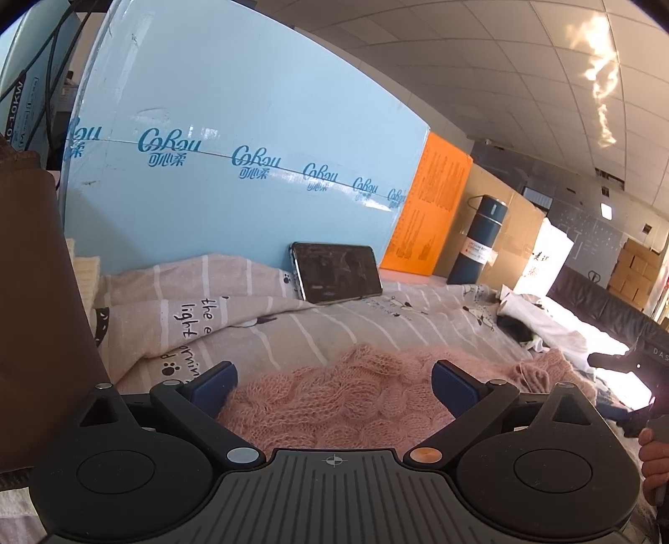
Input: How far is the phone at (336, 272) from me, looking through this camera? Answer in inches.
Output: 15.1
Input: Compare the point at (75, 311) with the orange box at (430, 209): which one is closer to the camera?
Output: point at (75, 311)
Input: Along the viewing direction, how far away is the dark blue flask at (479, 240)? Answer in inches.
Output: 23.8
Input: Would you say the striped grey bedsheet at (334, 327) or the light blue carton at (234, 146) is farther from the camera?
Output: striped grey bedsheet
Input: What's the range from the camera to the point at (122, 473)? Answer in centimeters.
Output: 4.5
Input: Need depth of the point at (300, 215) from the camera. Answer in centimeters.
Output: 33.4
